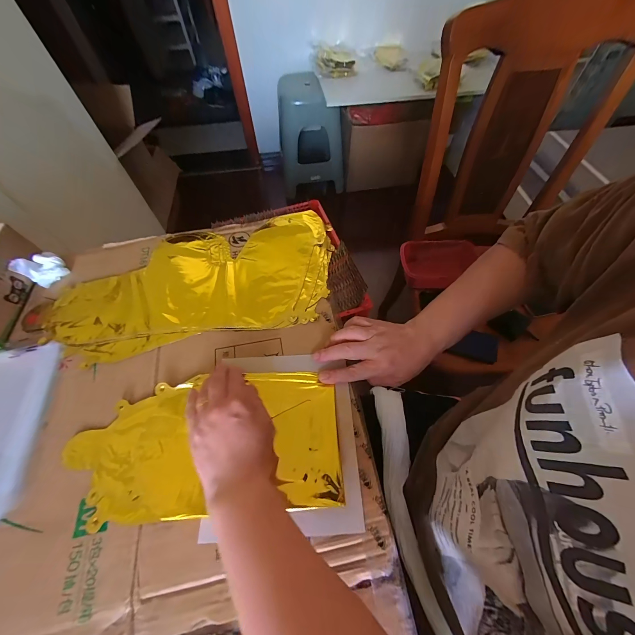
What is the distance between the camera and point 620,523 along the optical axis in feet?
0.527

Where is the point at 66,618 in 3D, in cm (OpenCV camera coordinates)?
(-22.4, 26.9, 24.4)

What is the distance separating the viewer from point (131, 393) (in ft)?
1.127

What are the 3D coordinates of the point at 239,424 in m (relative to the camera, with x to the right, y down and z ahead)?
(-0.075, 0.104, 0.265)

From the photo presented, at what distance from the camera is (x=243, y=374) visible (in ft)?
1.158

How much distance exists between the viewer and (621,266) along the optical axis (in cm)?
20.2

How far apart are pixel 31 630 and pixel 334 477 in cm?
29.6

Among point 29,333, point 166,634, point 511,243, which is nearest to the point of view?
point 166,634

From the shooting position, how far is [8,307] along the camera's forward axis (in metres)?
0.399

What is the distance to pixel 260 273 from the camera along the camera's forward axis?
1.436 ft

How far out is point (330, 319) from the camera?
1.295ft

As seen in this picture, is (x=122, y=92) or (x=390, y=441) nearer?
(x=390, y=441)

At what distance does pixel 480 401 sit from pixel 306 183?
1.726 metres

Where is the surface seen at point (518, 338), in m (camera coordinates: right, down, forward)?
(0.536, 0.057, 0.727)

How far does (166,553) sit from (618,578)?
337 millimetres

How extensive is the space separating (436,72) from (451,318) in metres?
1.836

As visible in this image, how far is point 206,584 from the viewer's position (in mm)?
253

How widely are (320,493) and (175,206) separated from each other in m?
1.814

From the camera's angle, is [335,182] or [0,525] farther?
[335,182]

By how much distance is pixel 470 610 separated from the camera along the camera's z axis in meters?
0.258

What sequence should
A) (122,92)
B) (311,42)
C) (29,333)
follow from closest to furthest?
1. (29,333)
2. (122,92)
3. (311,42)

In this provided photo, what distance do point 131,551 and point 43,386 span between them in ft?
0.802

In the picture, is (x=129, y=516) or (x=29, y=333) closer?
(x=129, y=516)
